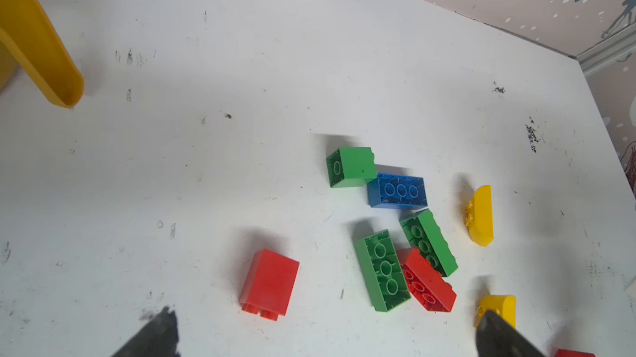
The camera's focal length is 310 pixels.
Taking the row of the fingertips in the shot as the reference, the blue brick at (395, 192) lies above it.
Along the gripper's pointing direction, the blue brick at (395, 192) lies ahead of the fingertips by 216 millimeters.
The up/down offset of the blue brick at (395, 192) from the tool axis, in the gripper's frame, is 100 millimeters down.
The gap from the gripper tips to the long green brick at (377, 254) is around 221 millimeters.
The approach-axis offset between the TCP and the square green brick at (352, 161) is 207 millimeters.
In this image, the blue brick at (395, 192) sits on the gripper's right.
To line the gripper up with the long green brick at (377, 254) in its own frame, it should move 52 millimeters right and 136 millimeters down.
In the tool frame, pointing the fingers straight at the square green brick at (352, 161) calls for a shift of 28 millimeters right and 60 millimeters down.
